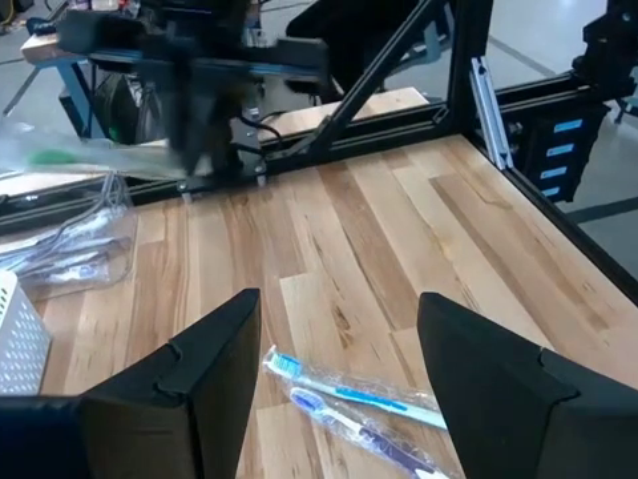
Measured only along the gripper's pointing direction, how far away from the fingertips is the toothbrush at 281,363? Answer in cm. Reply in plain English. In the gripper's forward direction, the gap from the tips to the toothbrush at 281,363 measures 23.4 cm.
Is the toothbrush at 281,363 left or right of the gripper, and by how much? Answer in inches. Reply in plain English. Compared with the fingertips, the toothbrush at 281,363 sits off to the side by 1.2 in to the left.
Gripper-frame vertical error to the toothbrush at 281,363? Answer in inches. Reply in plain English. In the end effector's frame, the vertical correction needed to align with the toothbrush at 281,363 is 7.1 in down.
